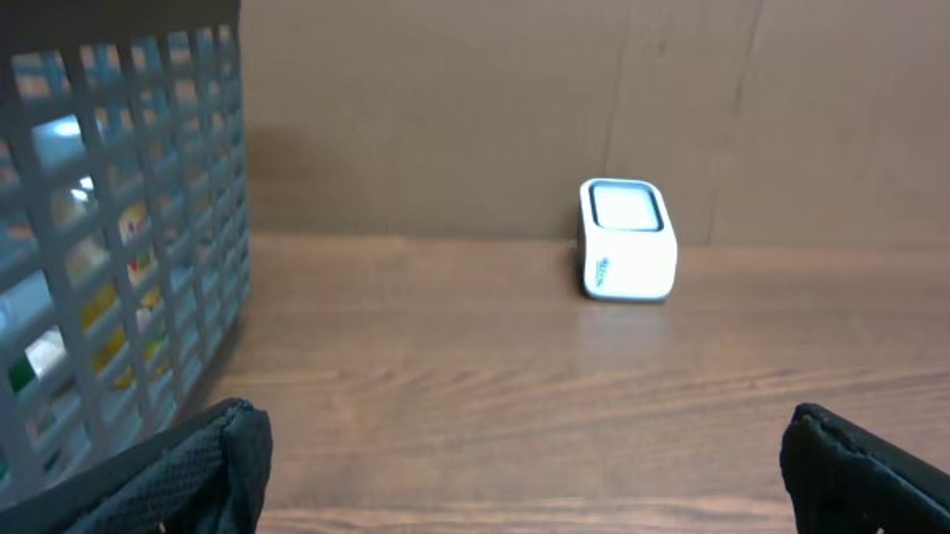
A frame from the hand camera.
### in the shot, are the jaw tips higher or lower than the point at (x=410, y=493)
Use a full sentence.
The jaw tips are higher in the shot.

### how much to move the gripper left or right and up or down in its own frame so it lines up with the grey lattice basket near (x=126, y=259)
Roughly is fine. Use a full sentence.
The sideways and vertical offset from the gripper's axis to the grey lattice basket near (x=126, y=259) is 17 centimetres left and 3 centimetres down.

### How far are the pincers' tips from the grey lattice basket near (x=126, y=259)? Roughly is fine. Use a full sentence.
The distance separating the grey lattice basket near (x=126, y=259) from the fingertips is 22 centimetres.

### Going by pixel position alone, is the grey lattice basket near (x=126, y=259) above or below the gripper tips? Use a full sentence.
In the picture, the grey lattice basket near (x=126, y=259) is above the gripper tips.

